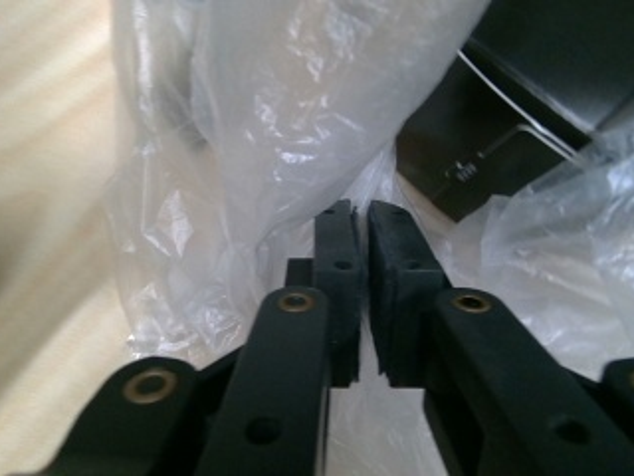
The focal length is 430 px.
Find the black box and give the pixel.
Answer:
(545,90)

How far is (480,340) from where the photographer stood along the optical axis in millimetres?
65

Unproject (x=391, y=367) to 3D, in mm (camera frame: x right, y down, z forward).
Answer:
(15, 26, 85)

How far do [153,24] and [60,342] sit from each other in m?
0.085

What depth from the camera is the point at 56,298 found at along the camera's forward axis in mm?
111

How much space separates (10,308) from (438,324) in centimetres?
10.6

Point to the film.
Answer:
(359, 211)

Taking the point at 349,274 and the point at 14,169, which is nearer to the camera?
the point at 349,274

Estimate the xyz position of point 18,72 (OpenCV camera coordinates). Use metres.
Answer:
(-0.083, -0.046, 0.121)

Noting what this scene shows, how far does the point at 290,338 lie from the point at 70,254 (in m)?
0.077

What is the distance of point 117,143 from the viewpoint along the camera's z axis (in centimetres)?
10.8

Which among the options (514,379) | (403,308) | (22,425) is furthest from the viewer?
(22,425)

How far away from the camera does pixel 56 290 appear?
0.112 meters

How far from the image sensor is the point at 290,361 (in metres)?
0.062

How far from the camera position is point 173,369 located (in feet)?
0.209

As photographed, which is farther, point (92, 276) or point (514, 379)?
point (92, 276)

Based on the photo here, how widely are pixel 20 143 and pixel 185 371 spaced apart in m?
0.094

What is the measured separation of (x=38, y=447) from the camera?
105 millimetres

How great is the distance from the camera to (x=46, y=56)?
0.122 metres
